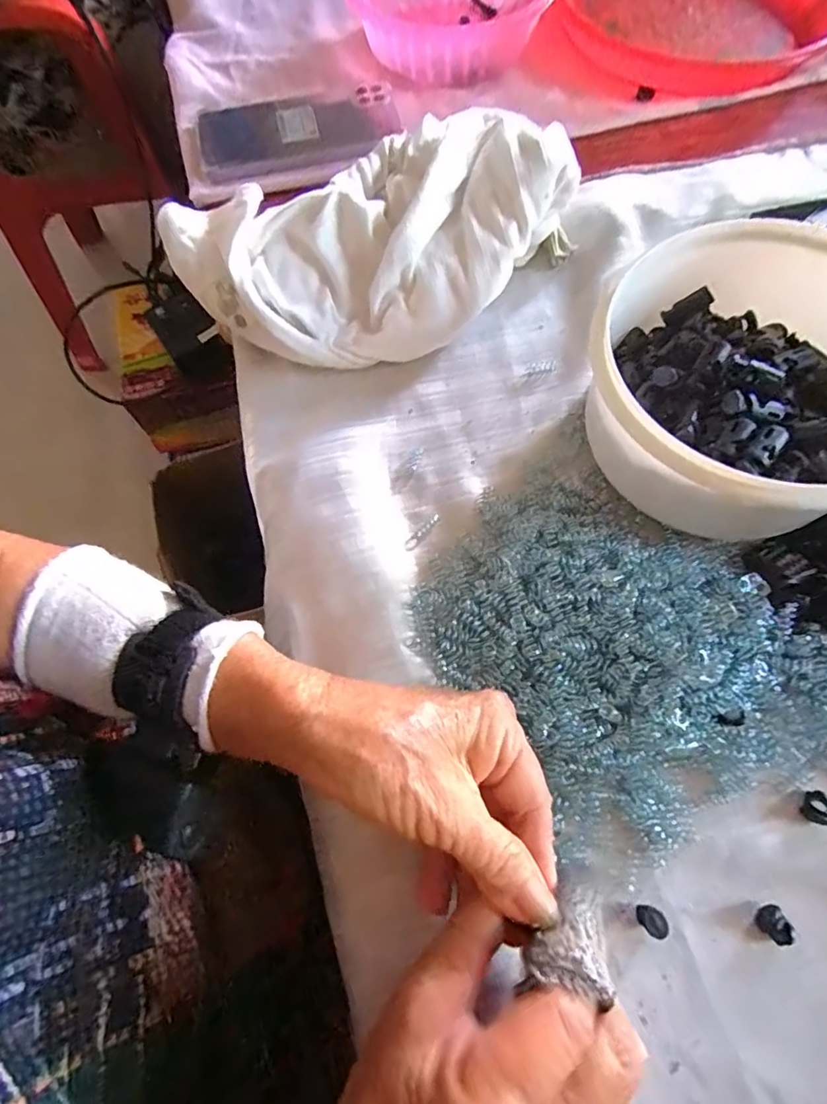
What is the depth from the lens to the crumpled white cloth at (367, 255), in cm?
34.6
